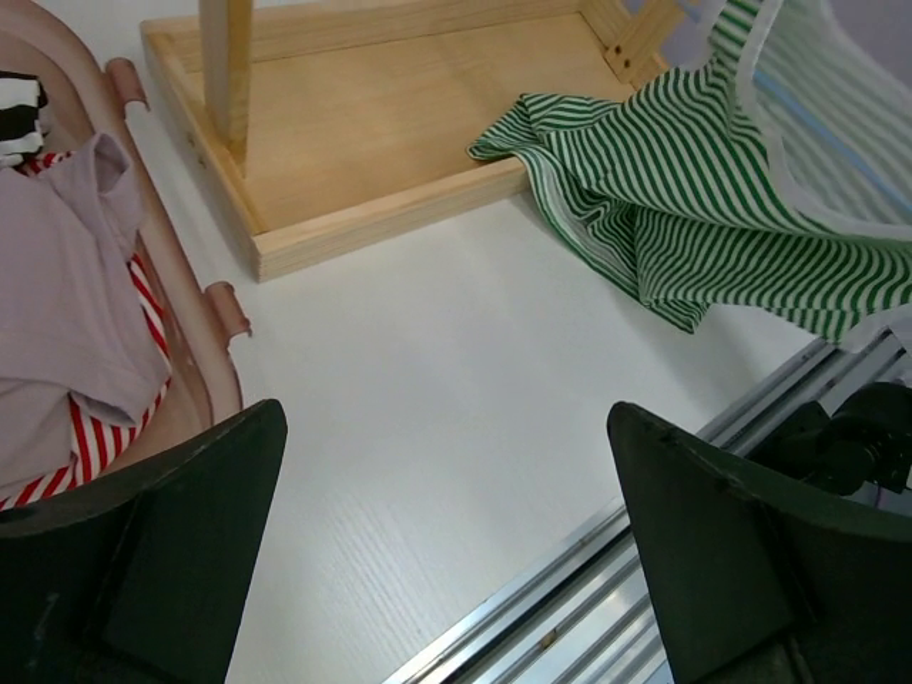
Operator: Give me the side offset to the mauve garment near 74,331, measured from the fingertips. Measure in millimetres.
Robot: 219 millimetres left to line up with the mauve garment near 74,331.
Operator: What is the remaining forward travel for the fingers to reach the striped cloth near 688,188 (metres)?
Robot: Around 0.335 metres to go.
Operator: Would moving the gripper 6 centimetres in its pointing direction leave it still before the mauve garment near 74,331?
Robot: yes
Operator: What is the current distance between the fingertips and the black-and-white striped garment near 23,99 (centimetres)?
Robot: The black-and-white striped garment near 23,99 is 40.1 centimetres away.
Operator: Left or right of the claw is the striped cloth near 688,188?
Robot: Right, I think.
